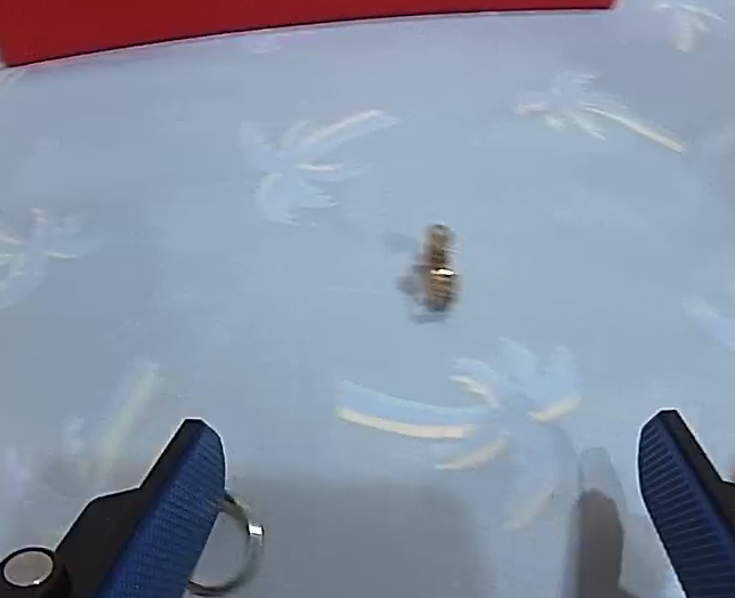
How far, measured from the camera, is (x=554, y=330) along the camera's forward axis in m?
0.157

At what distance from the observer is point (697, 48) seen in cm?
23.6

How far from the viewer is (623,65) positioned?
0.741ft

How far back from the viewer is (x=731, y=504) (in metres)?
0.085

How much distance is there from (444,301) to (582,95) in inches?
3.93

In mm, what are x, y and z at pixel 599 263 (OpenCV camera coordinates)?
(58, -9, 170)

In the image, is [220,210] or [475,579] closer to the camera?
[475,579]

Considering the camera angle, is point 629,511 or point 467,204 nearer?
point 629,511

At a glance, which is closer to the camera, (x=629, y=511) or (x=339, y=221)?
(x=629, y=511)

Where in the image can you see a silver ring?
(229, 546)

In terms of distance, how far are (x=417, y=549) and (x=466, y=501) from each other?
1.4 centimetres

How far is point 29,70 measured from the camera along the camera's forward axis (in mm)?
222

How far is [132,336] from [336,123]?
0.088m

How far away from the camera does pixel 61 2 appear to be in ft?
0.682

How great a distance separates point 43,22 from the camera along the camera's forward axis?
0.212m

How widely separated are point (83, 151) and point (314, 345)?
0.099m

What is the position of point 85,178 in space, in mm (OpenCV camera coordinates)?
(-81, -33, 187)

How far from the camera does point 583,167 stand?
0.630 feet
